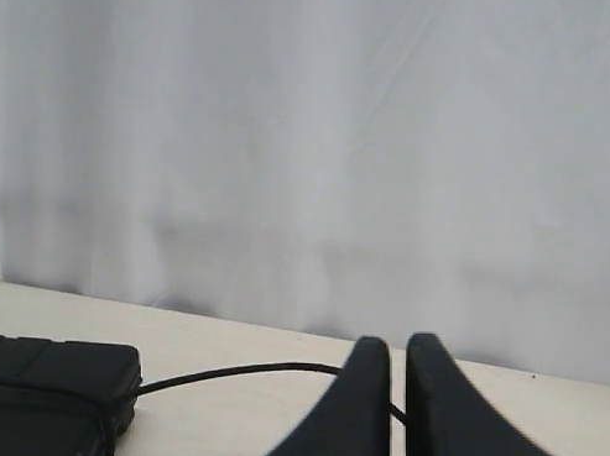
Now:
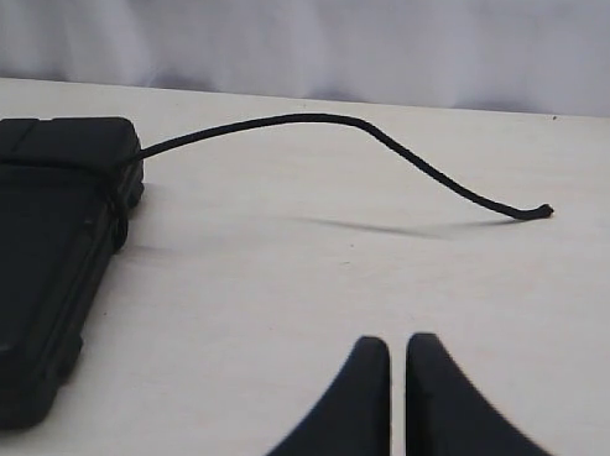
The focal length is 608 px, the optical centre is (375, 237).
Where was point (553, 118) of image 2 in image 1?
[532, 376]
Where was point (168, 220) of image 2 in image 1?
[152, 452]
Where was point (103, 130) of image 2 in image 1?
[111, 359]
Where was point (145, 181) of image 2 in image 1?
[136, 406]
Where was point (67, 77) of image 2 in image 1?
[81, 290]
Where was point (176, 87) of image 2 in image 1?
[181, 309]
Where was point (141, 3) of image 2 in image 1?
[167, 235]
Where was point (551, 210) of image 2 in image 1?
out of view
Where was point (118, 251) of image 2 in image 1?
out of view
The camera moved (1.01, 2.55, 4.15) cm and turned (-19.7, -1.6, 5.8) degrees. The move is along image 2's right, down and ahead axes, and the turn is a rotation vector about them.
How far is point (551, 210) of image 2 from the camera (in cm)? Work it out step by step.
Match in image 1: out of view, so can't triangulate
Estimated depth ≈ 52.2 cm
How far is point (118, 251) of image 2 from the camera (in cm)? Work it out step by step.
Match in image 1: out of view, so can't triangulate
Estimated depth ≈ 45.1 cm
